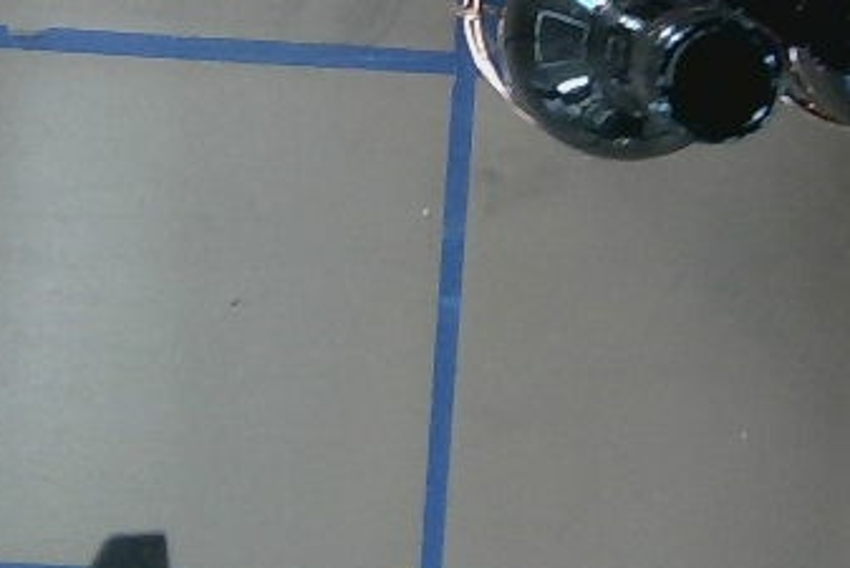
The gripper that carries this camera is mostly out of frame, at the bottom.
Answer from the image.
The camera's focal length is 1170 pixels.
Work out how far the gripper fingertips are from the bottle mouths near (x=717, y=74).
11.7 cm.

